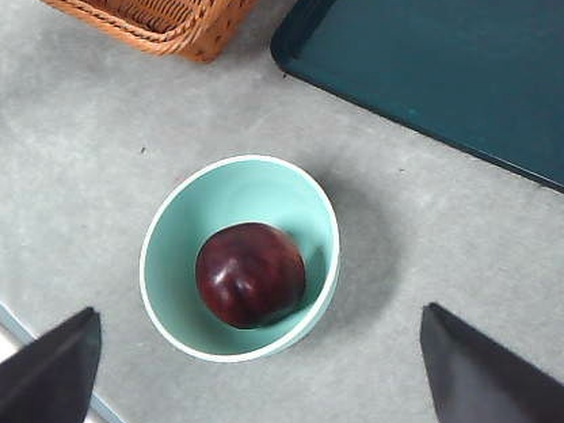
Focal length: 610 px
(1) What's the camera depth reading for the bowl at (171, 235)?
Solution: 385 mm
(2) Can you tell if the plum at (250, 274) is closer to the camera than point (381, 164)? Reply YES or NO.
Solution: YES
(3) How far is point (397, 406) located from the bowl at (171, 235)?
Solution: 166 mm
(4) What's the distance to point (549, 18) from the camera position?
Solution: 393 mm
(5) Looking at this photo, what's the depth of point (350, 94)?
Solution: 417 mm
